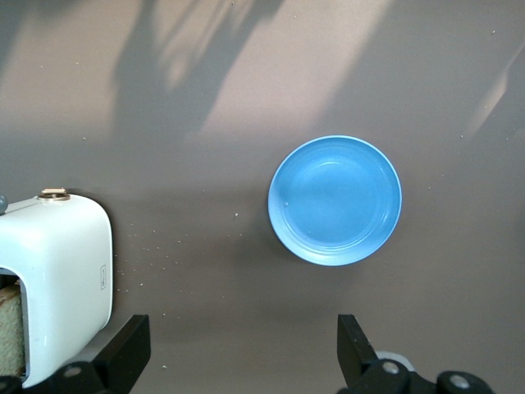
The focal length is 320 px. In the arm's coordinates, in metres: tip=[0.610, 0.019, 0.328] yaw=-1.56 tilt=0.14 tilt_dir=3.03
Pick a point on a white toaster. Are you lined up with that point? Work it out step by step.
White toaster: at (55, 278)
Where the gripper would land: (262, 191)
Gap right in the picture ≈ -0.238 m
Gap up in the picture ≈ -0.068 m
Picture right, in the arm's axes = (cos(yaw), sin(yaw)) = (cos(-1.56), sin(-1.56)) = (0.011, -1.000)
Picture up, in the arm's axes = (-sin(yaw), cos(yaw)) = (1.000, 0.011)
Move = gap right × picture right + gap up × picture up = -0.238 × (0.011, -1.000) + (-0.068) × (1.000, 0.011) = (-0.071, 0.237) m
New position = tip + move = (0.610, 0.019) + (-0.071, 0.237) = (0.539, 0.256) m
Length of the move = √((-0.071)² + 0.237²) = 0.247 m
Lined up (within 0.02 m)? 0.247 ≥ 0.02, so no
